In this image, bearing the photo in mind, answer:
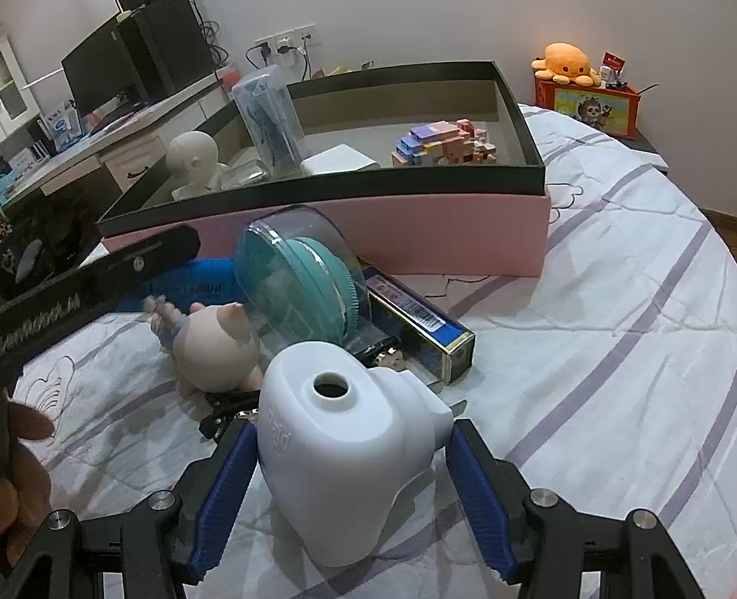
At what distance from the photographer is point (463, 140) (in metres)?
0.184

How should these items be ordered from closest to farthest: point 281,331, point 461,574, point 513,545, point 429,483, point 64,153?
point 513,545 < point 461,574 < point 429,483 < point 281,331 < point 64,153

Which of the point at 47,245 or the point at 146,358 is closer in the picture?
the point at 146,358

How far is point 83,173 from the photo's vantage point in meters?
1.045

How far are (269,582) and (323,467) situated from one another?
0.068 meters

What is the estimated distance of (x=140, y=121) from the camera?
2.888ft

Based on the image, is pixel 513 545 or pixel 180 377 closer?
pixel 513 545

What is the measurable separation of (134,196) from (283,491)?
0.261 m

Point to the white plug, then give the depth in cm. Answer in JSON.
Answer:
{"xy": [342, 445], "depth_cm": 7.3}

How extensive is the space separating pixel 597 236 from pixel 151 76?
136.7 centimetres

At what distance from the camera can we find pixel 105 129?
109.2 centimetres

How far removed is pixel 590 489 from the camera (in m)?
0.099

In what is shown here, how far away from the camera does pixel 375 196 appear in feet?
0.530

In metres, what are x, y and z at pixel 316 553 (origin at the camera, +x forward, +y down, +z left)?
(0.092, 0.075, 0.015)

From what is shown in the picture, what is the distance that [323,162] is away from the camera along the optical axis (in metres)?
0.242

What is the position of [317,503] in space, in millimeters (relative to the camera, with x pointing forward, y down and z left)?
(78, 47, 12)

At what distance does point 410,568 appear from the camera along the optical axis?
95 millimetres

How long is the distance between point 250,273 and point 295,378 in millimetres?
85
